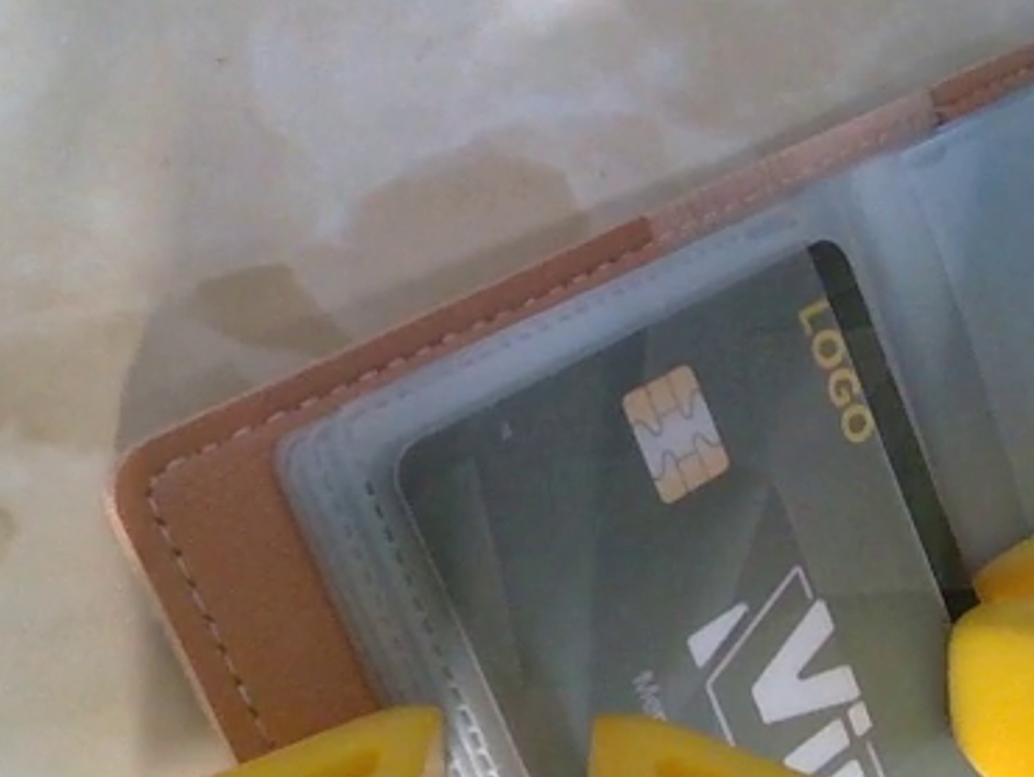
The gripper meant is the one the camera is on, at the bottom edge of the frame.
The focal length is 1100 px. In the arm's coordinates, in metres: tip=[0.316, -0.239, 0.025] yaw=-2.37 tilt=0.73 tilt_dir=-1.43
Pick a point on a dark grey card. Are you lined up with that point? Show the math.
Dark grey card: at (753, 529)
Going straight down, the gripper lands at: (515, 766)
Offset right in the image ~ 0.024 m
Offset up in the image ~ 0.021 m
Image right, in the arm's axes = (cos(yaw), sin(yaw)) = (cos(-2.37), sin(-2.37)) = (-0.717, -0.697)
Image up, in the arm's axes = (-sin(yaw), cos(yaw)) = (0.697, -0.717)
Move = offset right * image right + offset up * image up = 0.024 * (-0.717, -0.697) + 0.021 * (0.697, -0.717) = (-0.003, -0.032) m
Goal = tip + move = (0.316, -0.239) + (-0.003, -0.032) = (0.313, -0.271) m
Length of the move = sqrt((-0.003)**2 + (-0.032)**2) = 0.032 m
Lined up (within 0.02 m)? 0.032 >= 0.02, so no
